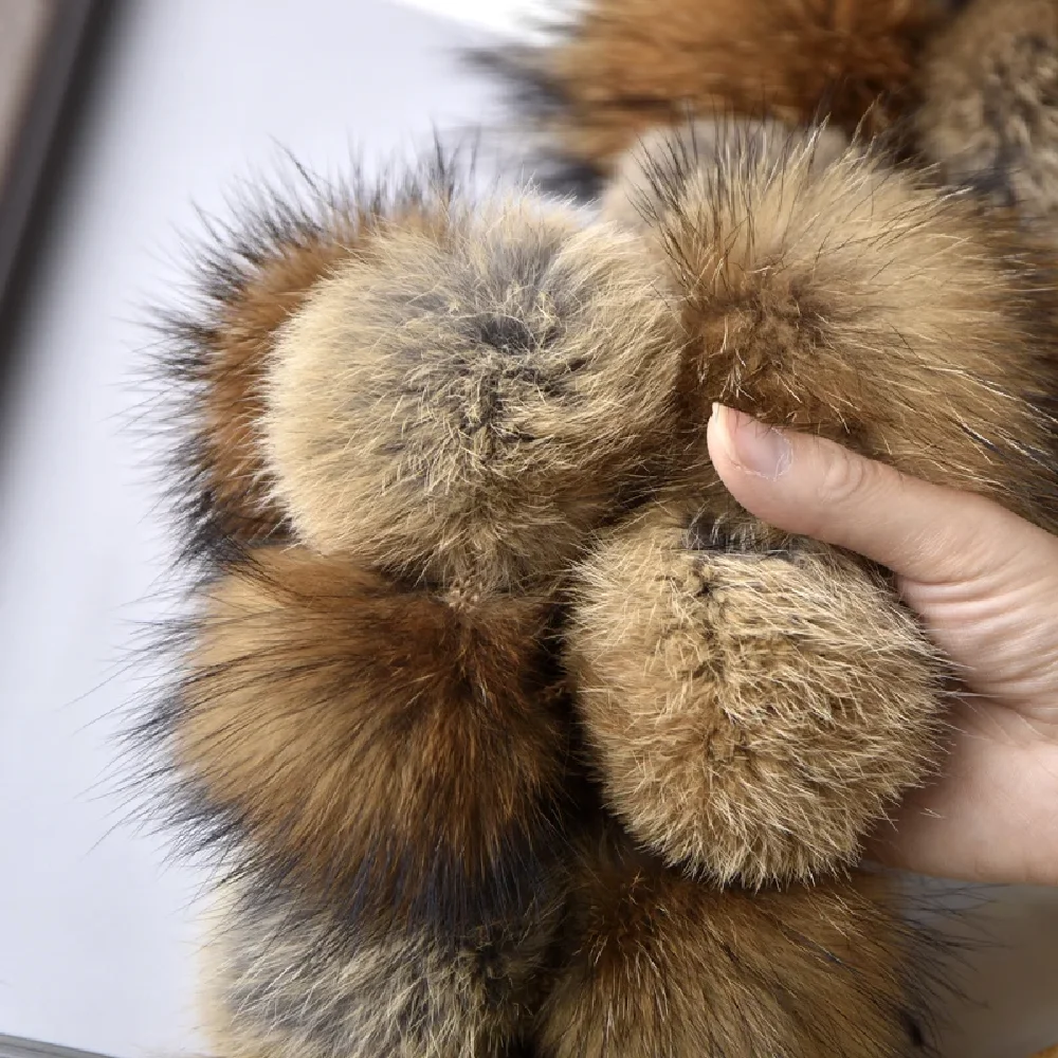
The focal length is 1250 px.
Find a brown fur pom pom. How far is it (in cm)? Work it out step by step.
Pixel: (475, 398)
Opposite edges: (285, 506), (656, 290)
Size in pixels = √((656 - 285)² + (506 - 290)²) = 429 px
True size ≈ 8.0 cm
Depth = focal length × true size / size in pixels = 1250 × 8.0 / 429 = 23.3 cm
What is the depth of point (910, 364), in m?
0.238
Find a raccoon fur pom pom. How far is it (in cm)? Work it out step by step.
Pixel: (748, 698)
Opposite edges: (580, 571), (891, 803)
Size in pixels = √((891 - 580)² + (803 - 571)²) = 388 px
True size ≈ 7.2 cm
Depth = focal length × true size / size in pixels = 1250 × 7.2 / 388 = 23.2 cm
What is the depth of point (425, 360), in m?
0.230
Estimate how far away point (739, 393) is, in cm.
24.5
